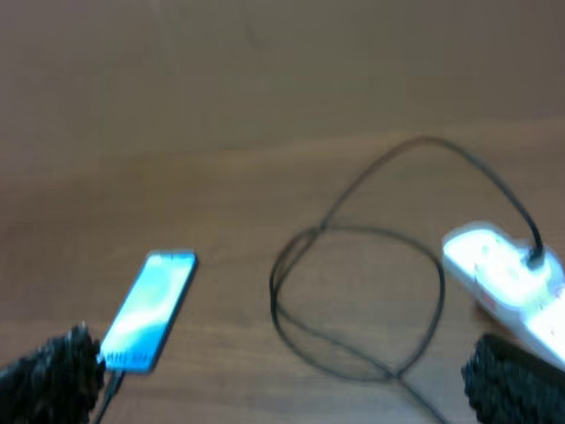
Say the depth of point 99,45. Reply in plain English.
In this image, the depth of point 99,45 is roughly 63.4 centimeters.
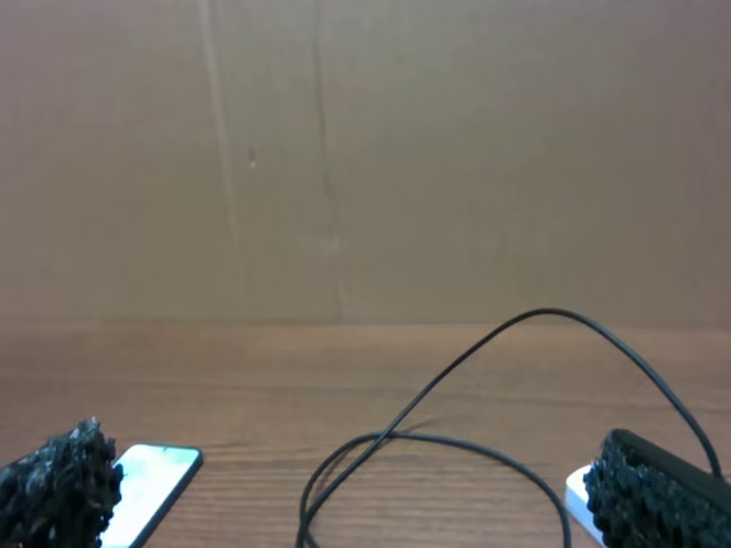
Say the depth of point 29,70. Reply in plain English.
In this image, the depth of point 29,70 is roughly 65.1 centimeters.
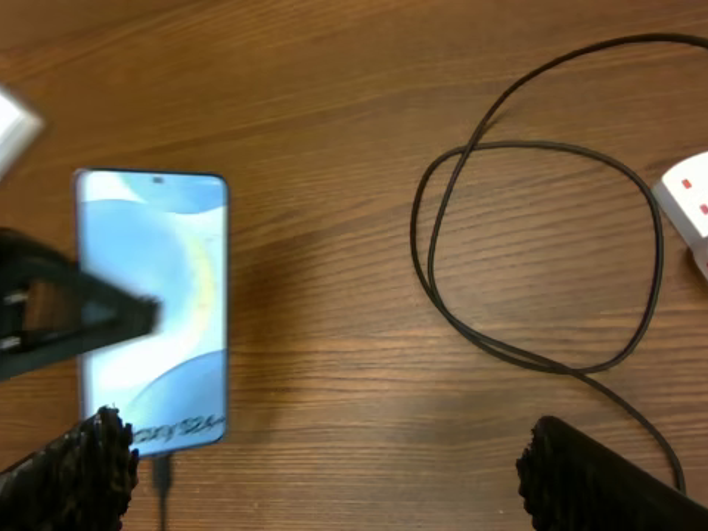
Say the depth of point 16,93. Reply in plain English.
In this image, the depth of point 16,93 is roughly 53.6 centimeters.
